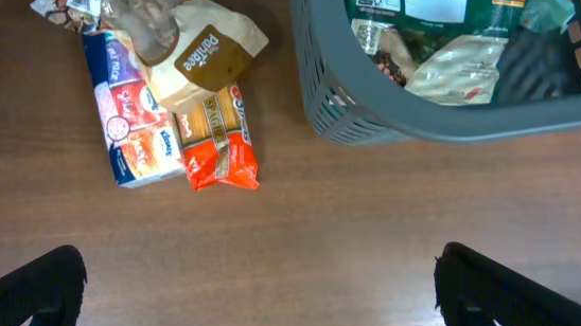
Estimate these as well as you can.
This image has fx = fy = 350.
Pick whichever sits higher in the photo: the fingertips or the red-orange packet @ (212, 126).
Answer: The red-orange packet @ (212, 126)
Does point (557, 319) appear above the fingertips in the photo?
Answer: No
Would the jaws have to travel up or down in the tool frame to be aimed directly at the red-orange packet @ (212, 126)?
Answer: Down
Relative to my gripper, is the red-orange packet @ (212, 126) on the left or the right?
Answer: Left
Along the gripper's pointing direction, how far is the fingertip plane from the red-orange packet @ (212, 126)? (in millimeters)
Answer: 290mm
